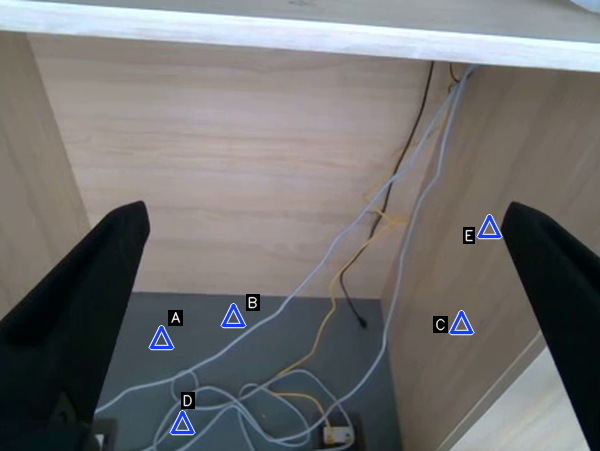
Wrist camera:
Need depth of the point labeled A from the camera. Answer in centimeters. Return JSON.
{"estimate_cm": 104.9}
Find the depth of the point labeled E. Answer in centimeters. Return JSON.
{"estimate_cm": 64.1}
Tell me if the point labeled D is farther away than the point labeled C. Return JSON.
{"estimate": true}
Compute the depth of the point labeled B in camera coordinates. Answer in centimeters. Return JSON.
{"estimate_cm": 108.8}
